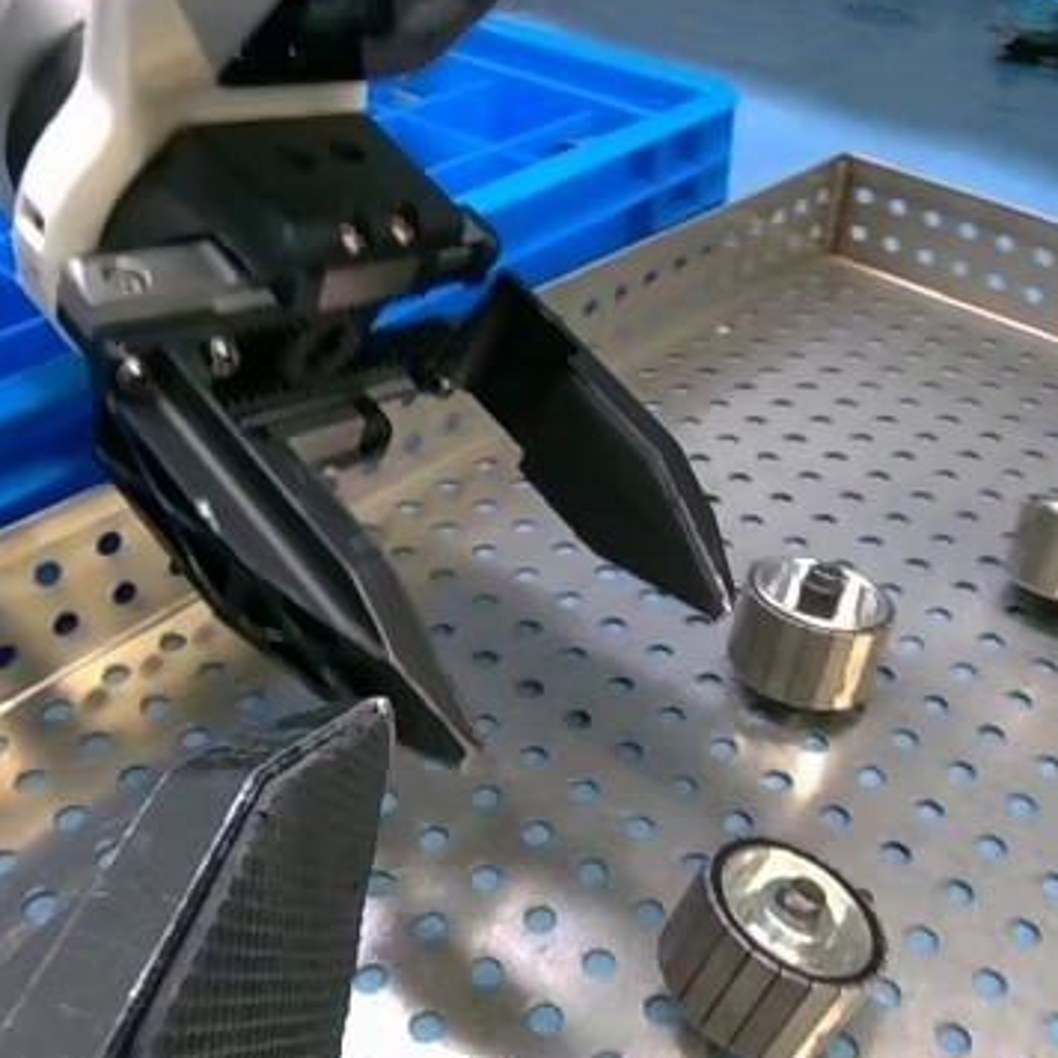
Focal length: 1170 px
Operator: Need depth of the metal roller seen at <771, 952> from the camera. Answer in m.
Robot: 0.189 m or so.
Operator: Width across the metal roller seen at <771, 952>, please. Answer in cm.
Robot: Probably around 3.4 cm.
